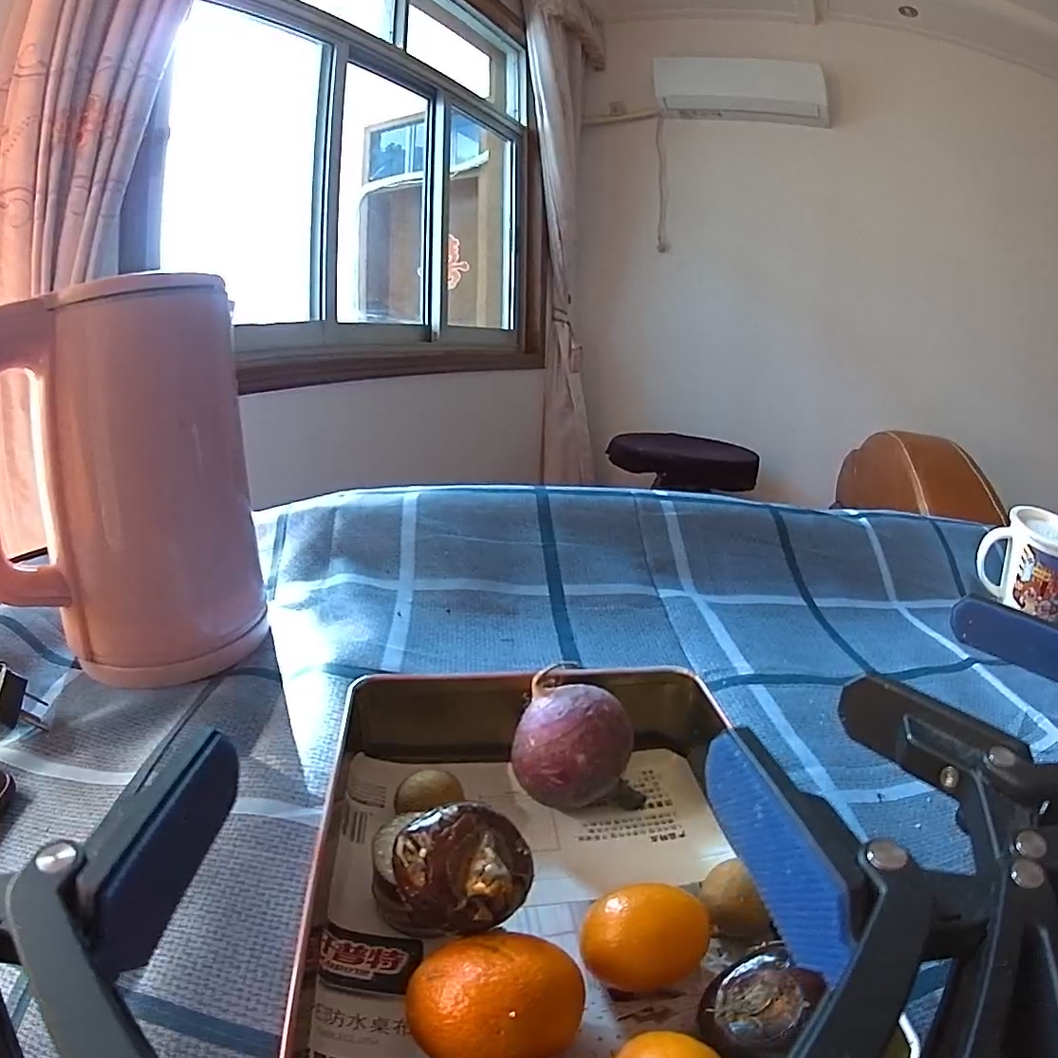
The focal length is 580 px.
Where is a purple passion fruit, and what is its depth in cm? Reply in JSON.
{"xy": [572, 748], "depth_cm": 20.3}
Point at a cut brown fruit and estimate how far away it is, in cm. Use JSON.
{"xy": [458, 864], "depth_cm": 14.1}
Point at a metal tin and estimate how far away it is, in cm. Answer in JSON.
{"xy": [438, 707], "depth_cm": 24.4}
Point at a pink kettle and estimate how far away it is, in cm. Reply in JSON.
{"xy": [126, 478], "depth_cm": 26.8}
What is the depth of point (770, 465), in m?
2.295
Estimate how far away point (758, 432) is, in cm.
227.8
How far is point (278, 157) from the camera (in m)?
1.119
